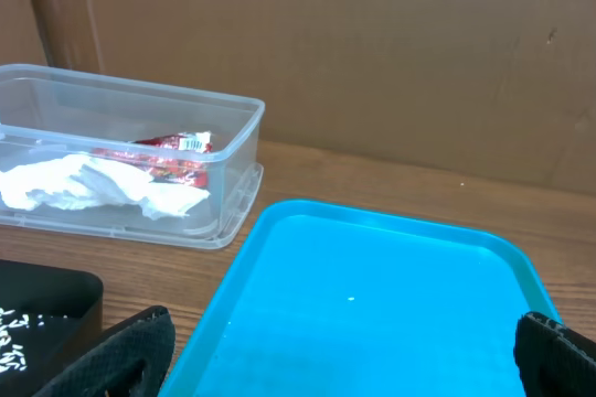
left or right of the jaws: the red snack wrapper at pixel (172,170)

Easy: left.

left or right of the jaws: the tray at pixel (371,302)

Easy: right.

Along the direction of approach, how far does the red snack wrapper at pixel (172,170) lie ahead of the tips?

227 millimetres.

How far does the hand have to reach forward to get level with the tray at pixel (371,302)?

About 181 millimetres, forward only.

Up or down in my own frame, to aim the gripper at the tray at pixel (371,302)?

It's down.

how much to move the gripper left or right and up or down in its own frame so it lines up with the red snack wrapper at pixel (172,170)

You'd move 156 millimetres left and 45 millimetres down.

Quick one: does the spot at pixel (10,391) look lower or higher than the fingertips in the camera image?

The spot at pixel (10,391) is lower in the camera image.

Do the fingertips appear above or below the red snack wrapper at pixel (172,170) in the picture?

The fingertips appear below the red snack wrapper at pixel (172,170) in the picture.

